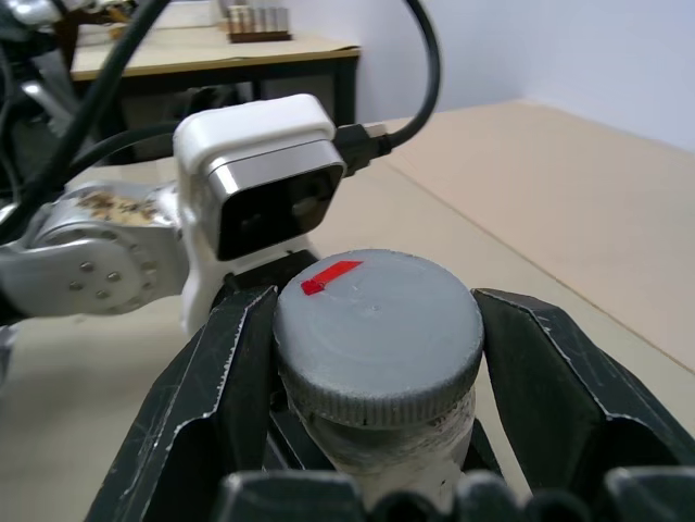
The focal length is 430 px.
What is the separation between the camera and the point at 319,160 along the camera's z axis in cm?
13.5

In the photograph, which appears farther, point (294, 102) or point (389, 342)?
point (294, 102)

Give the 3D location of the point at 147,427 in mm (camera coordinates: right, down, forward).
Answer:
(-27, 24, 59)

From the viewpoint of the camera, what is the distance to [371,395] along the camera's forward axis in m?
0.080

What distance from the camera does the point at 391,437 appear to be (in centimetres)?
8.8

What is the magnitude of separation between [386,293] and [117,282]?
154 mm

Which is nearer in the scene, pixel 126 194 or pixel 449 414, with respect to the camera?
pixel 449 414

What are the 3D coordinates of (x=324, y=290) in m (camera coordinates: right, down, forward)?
(-0.005, 0.008, 0.105)

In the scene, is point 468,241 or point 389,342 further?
point 468,241

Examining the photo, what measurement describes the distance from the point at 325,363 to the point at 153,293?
0.159 metres

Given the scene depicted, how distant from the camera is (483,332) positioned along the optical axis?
0.305ft

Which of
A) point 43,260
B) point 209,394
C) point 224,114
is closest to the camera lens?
point 209,394

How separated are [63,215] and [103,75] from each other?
8.4 centimetres

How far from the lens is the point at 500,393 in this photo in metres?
0.086

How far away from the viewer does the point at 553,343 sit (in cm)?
6.8

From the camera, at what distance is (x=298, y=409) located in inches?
3.66

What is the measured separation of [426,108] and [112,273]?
0.530 feet

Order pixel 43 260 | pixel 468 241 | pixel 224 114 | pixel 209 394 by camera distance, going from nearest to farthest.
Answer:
pixel 209 394 → pixel 224 114 → pixel 43 260 → pixel 468 241

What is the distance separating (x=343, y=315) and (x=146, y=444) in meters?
0.049

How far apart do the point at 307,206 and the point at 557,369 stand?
102mm

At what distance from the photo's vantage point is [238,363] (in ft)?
0.218

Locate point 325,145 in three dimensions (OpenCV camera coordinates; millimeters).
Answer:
(-6, -36, 138)

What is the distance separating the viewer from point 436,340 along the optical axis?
91mm
